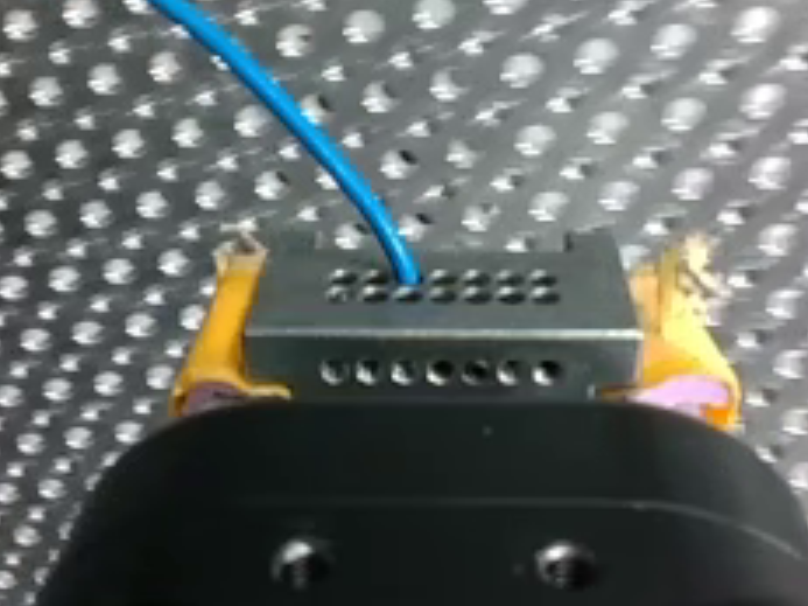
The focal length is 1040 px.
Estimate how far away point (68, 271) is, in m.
0.344
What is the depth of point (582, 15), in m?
0.273
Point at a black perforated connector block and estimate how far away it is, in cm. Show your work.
Pixel: (515, 327)
Endpoints: (250, 317), (634, 317)
Size in the image = 634 - 250 = 384 px
True size ≈ 4.1 cm
Distance from the camera = focal length · true size / size in the image = 1040 · 4.1 / 384 = 11.1 cm
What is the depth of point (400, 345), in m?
0.109
